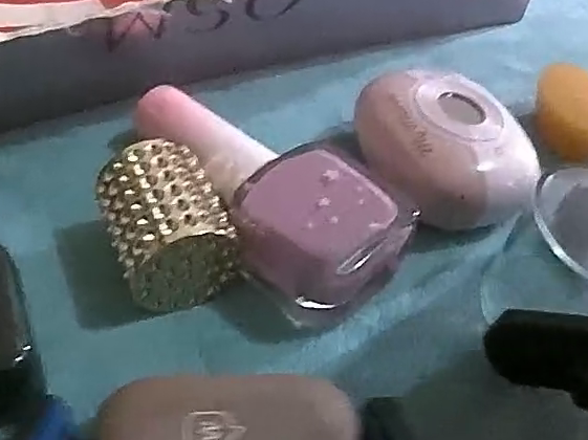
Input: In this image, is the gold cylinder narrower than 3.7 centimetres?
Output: yes
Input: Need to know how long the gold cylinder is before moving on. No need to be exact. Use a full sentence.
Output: In the real world, the longest dimension of the gold cylinder is about 4 centimetres.
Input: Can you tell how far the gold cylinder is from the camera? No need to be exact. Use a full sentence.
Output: The camera depth at the gold cylinder is 13 centimetres.
